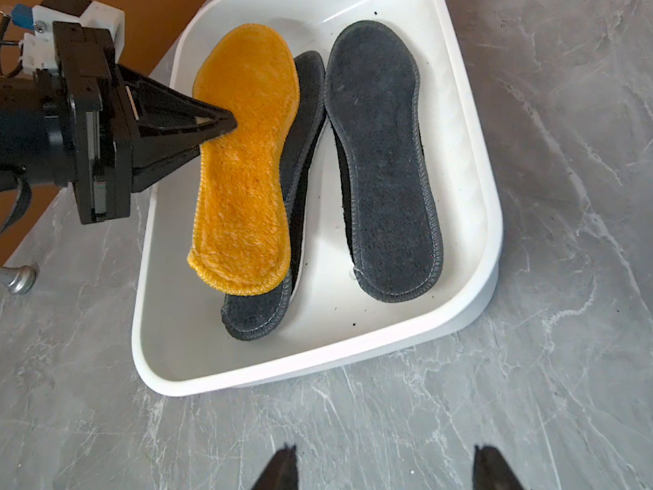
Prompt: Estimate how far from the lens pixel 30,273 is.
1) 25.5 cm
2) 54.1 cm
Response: 2

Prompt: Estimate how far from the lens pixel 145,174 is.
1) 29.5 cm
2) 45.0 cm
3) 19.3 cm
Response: 1

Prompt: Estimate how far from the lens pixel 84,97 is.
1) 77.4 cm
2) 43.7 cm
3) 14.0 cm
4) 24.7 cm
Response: 4

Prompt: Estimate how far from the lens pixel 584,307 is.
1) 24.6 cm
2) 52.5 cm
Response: 1

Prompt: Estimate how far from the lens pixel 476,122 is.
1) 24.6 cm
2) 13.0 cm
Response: 1

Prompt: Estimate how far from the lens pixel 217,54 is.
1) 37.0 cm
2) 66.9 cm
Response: 1

